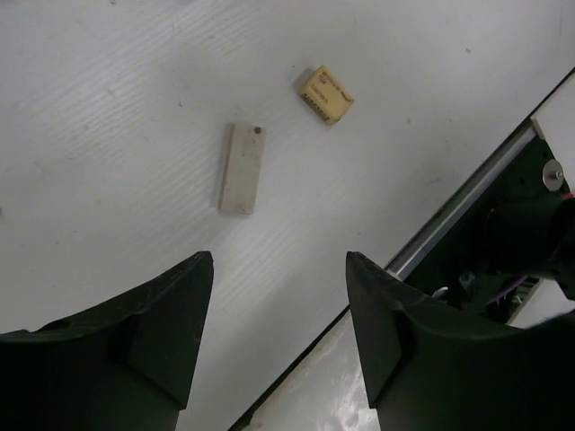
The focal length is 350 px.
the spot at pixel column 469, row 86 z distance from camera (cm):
29.1
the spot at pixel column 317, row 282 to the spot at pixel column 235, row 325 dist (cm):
6.2
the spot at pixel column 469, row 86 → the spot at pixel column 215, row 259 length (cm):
25.0
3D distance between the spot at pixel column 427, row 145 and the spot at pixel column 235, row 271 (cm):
17.8
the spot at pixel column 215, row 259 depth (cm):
21.7
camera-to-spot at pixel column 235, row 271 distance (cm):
22.3
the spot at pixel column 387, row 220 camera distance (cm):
26.5
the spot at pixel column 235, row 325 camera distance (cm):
22.4
